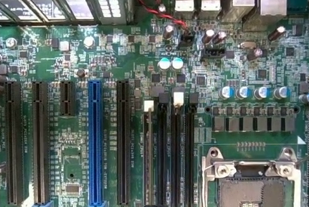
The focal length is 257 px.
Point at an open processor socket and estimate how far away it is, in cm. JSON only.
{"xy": [251, 204], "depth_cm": 19.1}
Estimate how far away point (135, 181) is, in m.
0.193
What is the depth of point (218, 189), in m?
0.191
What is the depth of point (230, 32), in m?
0.189
